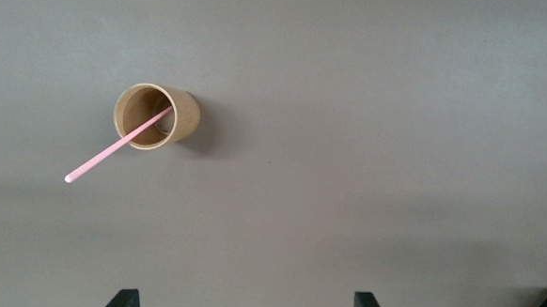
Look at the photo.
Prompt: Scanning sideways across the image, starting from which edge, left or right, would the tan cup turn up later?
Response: right

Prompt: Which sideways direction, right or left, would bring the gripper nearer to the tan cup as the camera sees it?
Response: left

